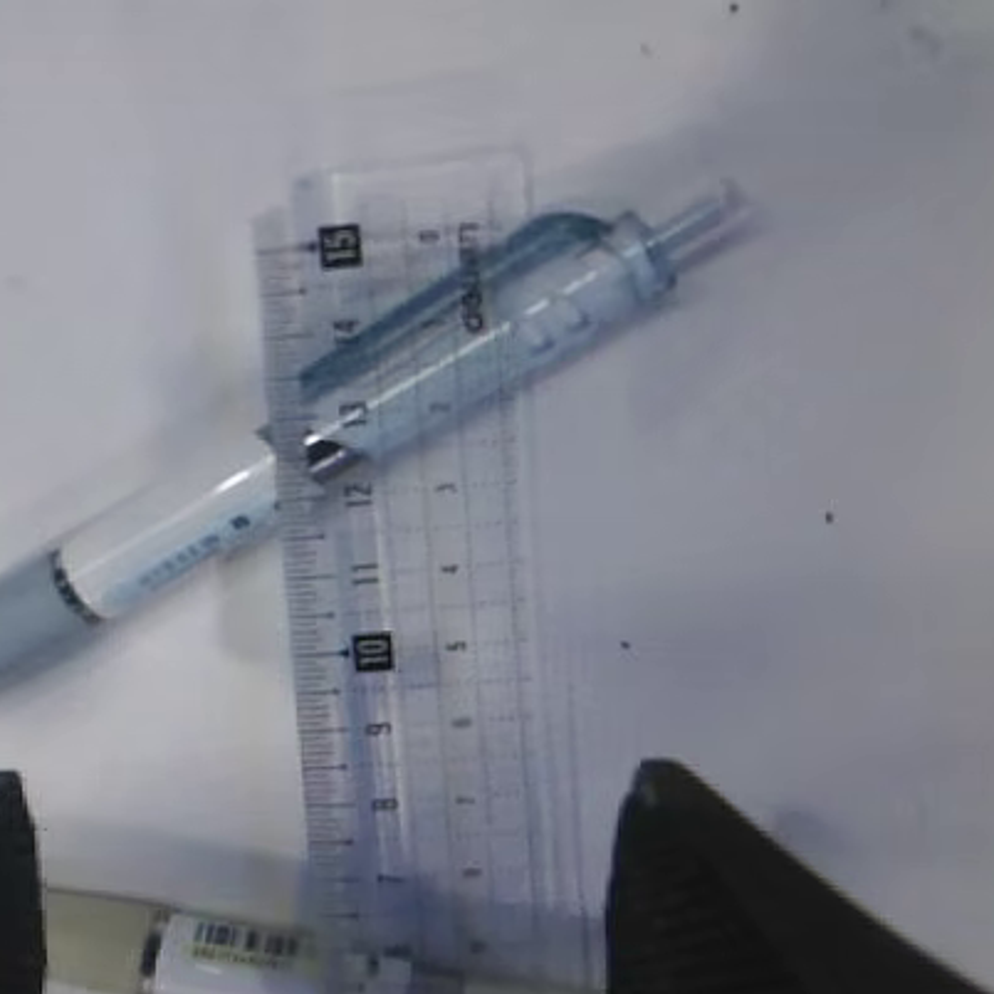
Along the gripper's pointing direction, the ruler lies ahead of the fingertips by 0.05 m.
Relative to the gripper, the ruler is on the right.
